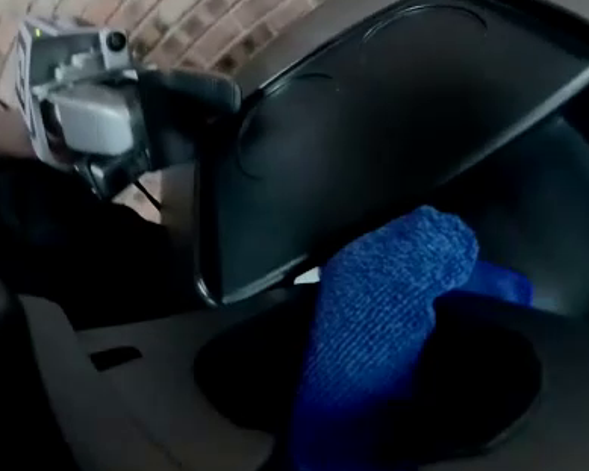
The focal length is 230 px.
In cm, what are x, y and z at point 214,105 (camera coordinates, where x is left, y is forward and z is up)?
(6.2, 15.0, 8.8)

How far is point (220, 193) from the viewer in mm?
149

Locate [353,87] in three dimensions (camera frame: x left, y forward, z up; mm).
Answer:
(-30, 108, 83)

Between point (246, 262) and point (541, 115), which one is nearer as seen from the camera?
point (541, 115)

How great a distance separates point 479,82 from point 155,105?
21.6cm

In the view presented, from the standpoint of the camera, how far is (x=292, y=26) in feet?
1.154

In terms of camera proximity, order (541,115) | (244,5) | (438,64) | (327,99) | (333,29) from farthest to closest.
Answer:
(244,5) > (333,29) > (327,99) > (438,64) > (541,115)

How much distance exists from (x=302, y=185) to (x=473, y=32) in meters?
0.132

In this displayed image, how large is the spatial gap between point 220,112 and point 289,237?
0.383 feet

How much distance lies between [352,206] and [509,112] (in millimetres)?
79

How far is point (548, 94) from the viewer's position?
43 millimetres

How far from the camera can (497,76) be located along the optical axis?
0.058 m

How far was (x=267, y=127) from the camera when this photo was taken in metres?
0.141

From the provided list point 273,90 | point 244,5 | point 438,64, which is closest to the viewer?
point 438,64

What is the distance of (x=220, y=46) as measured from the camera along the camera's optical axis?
45.1cm

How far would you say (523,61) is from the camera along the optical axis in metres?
0.049

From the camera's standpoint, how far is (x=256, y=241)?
0.117m

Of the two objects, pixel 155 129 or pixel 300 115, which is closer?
pixel 300 115

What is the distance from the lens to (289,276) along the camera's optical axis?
107 mm

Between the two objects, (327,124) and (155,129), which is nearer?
(327,124)

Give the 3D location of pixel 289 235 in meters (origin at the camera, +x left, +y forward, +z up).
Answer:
(0.002, 0.106, 0.000)

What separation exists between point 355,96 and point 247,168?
0.078 m

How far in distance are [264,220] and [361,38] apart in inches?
5.51
